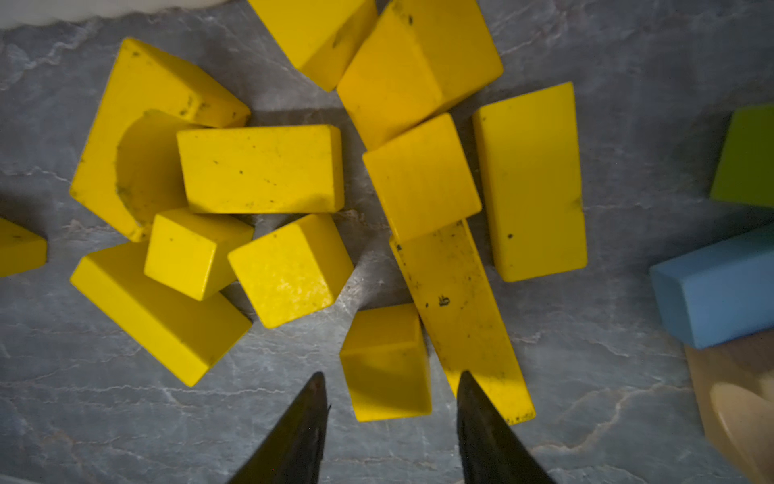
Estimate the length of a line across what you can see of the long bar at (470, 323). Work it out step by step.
True size ≈ 2.9 cm
Endpoints: (430, 339), (500, 313)
Size in pixels = √((500 - 430)² + (339 - 313)²) = 75 px
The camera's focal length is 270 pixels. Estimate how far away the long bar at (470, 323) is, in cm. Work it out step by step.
Distance from the camera = focal length × true size / size in pixels = 270 × 2.9 / 75 = 10.4 cm
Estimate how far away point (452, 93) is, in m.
0.08
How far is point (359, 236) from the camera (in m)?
0.12
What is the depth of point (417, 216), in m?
0.09
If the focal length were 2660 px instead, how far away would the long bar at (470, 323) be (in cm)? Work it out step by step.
Distance from the camera = focal length × true size / size in pixels = 2660 × 2.9 / 75 = 102.9 cm
